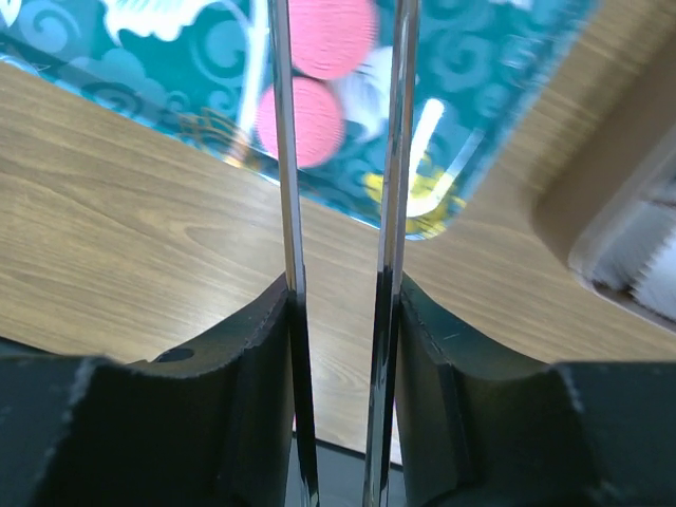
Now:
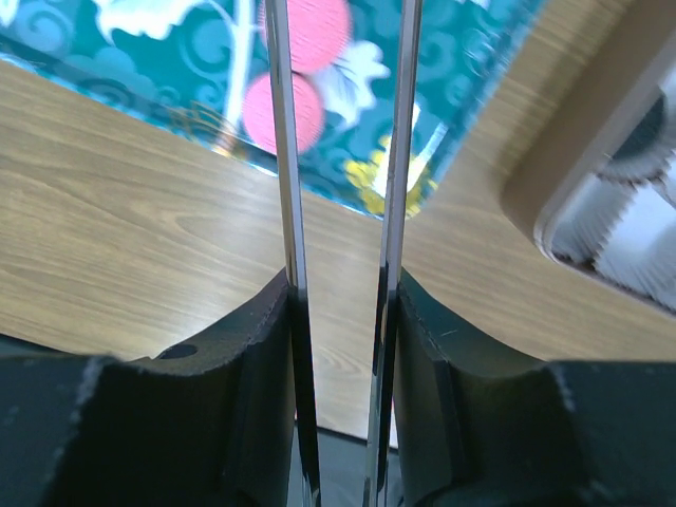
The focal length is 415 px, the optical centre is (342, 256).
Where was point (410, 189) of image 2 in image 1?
[435, 207]
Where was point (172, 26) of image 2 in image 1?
[183, 28]
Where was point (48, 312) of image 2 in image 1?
[54, 318]
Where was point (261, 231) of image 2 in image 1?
[274, 244]
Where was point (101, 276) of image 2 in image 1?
[108, 285]
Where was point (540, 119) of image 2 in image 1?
[580, 134]
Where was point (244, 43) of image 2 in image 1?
[260, 47]
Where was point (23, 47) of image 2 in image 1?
[27, 47]
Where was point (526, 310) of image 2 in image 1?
[553, 334]
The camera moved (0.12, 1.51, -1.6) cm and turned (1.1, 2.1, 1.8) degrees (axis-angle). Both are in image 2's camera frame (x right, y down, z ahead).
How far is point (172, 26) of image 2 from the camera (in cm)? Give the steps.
Match in image 1: (183, 28)
Lens distortion: small
Without the rotation = (183, 28) rotated by (-1.1, -2.1, -1.8) degrees = (160, 40)
Disparity in y = 40 − 26 = 14 px
Pixels from centre = 40 − 256 = -216 px
Depth = (focal length × move down − pixels from centre × move ahead) / disparity = (415 × 1.51 − (-216) × (-1.6)) / 14 = (626.65 − 345.6) / 14 = 281.05 / 14 = 20.1 cm
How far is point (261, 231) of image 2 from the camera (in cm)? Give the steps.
Match in image 1: (274, 244)
Lens distortion: small
Without the rotation = (274, 244) rotated by (-1.1, -2.1, -1.8) degrees = (258, 254)
Disparity in y = 254 − 231 = 23 px
Pixels from centre = 254 − 256 = -2 px
Depth = (focal length × move down − pixels from centre × move ahead) / disparity = (415 × 1.51 − (-2) × (-1.6)) / 23 = (626.65 − 3.2) / 23 = 623.45 / 23 = 27.1 cm
